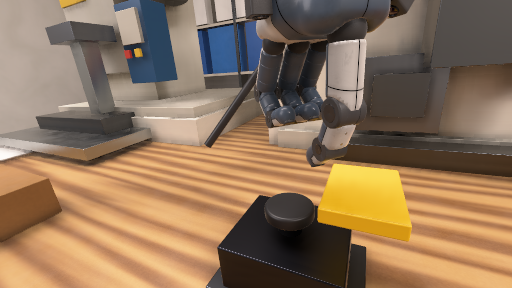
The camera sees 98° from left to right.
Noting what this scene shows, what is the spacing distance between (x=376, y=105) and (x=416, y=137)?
5.53 inches

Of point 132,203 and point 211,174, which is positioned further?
point 211,174

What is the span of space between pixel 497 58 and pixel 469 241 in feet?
1.050

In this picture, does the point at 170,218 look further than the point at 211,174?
No

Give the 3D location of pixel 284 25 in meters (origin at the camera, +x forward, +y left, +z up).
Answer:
(0.144, -0.018, 0.076)

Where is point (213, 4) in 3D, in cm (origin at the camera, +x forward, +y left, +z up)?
(342.8, 64.7, 212.3)

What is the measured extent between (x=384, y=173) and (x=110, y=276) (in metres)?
0.381

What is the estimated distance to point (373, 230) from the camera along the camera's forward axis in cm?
18.2

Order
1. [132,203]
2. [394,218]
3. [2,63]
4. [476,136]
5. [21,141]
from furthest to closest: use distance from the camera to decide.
[2,63], [21,141], [476,136], [132,203], [394,218]

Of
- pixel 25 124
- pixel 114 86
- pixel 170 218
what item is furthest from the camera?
pixel 25 124

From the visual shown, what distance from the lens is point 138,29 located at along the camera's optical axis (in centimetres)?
85.0

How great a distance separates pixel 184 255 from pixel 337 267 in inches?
8.85

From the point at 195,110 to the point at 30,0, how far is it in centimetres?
278.7

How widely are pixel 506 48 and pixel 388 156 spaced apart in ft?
0.915

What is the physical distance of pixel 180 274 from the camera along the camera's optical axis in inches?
12.08

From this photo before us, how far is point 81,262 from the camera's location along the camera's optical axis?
34.1 cm

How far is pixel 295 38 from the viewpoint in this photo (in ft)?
0.503

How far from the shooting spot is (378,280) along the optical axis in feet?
0.908

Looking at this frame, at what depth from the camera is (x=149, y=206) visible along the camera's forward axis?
0.472 m

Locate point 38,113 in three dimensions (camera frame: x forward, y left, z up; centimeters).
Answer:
(235.1, 227.0, 31.8)

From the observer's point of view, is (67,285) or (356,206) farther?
(67,285)

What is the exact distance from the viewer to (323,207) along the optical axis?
0.198 metres

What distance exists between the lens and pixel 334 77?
141mm
